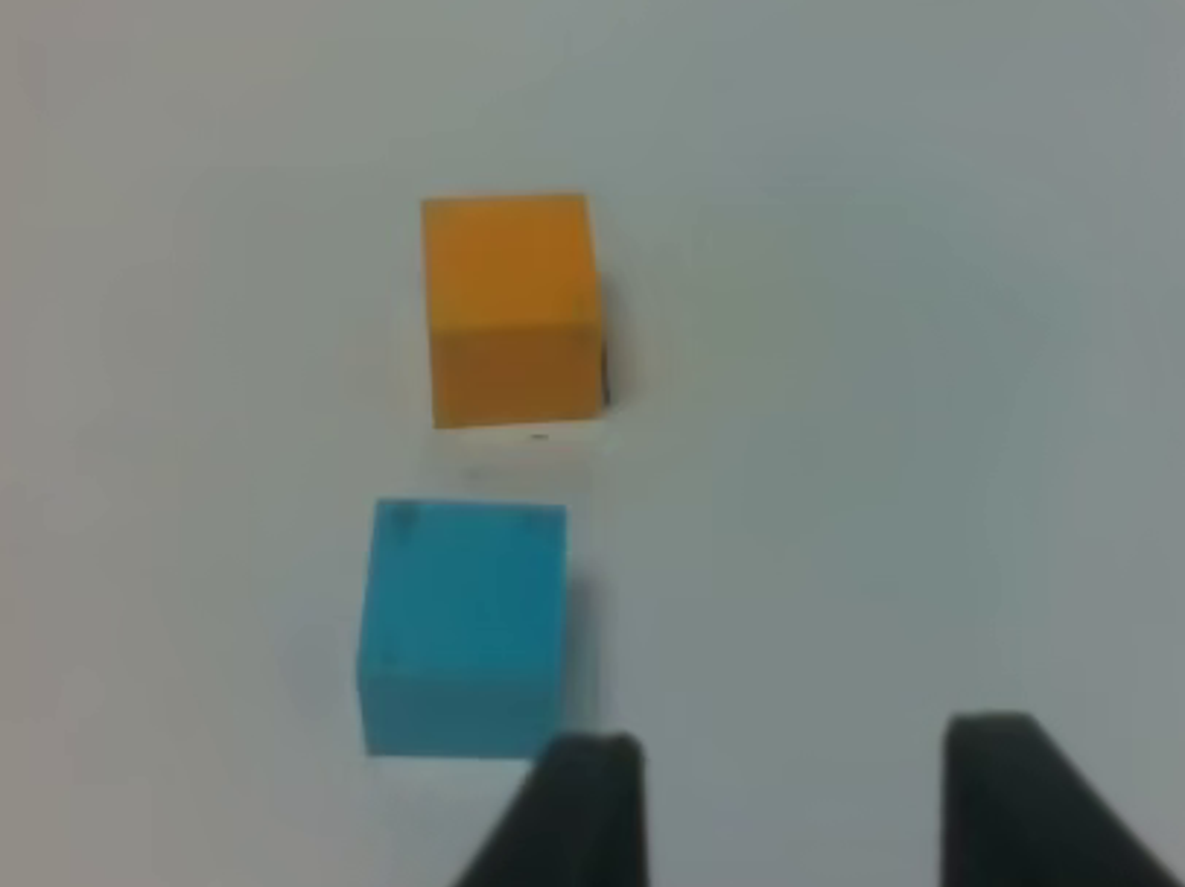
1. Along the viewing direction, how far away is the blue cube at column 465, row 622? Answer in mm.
357 millimeters.
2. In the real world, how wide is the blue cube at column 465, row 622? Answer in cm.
4.0 centimeters.
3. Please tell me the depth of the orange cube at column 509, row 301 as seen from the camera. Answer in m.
0.405 meters.
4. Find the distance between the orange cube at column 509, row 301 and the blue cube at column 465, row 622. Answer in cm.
8.3 centimeters.
